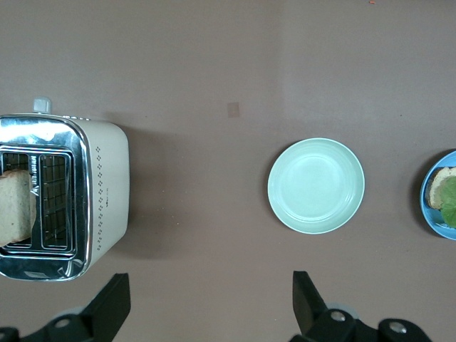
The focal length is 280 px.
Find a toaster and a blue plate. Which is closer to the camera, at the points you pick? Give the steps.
Toaster: at (73, 157), depth ≈ 38.5 cm
Blue plate: at (432, 215), depth ≈ 58.1 cm
Compare the depths: 38.5 < 58.1
Closer to the camera: toaster
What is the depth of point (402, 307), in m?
0.623
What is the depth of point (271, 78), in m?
0.555
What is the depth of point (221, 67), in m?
0.550
